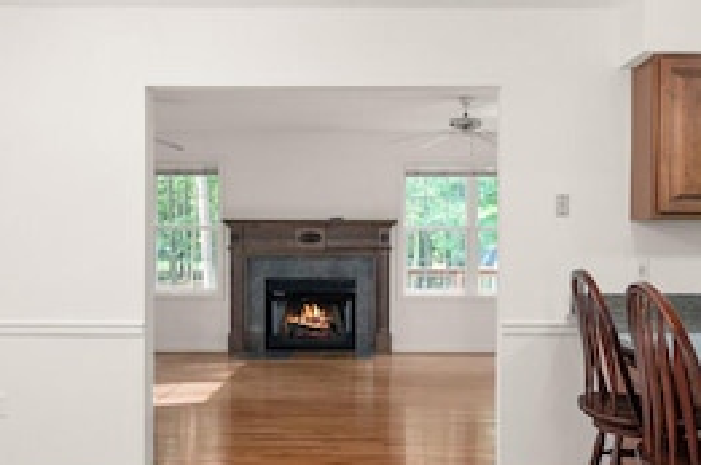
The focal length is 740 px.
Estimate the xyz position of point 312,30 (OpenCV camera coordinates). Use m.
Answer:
(-0.18, -0.99, 3.68)

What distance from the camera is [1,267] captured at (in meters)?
3.66

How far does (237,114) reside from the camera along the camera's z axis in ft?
22.8

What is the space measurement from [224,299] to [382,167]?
7.40 feet

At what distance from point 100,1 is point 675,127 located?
2779 mm

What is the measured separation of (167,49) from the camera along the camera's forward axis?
368cm

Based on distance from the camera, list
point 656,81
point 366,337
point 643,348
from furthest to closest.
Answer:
point 366,337 → point 656,81 → point 643,348

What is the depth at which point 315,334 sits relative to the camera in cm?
803

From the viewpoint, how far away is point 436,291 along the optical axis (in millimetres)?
8075

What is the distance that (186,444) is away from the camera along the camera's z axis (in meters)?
4.44

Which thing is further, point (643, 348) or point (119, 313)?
point (119, 313)

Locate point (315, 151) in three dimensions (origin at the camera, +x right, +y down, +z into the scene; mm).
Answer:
(-371, -864, 8014)

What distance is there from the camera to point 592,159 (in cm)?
367

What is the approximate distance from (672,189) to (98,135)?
9.04ft

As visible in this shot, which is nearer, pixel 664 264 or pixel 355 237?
pixel 664 264

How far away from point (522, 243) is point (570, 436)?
0.99 metres

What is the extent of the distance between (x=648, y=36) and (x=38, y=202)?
9.85ft

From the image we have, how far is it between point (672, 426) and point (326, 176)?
6344 millimetres

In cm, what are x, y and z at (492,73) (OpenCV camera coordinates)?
(71, -79, 368)

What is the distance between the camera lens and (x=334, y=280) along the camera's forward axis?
26.3ft

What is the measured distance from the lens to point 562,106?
12.0 feet

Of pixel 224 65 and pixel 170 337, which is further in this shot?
pixel 170 337

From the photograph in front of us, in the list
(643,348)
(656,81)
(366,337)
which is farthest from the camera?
(366,337)
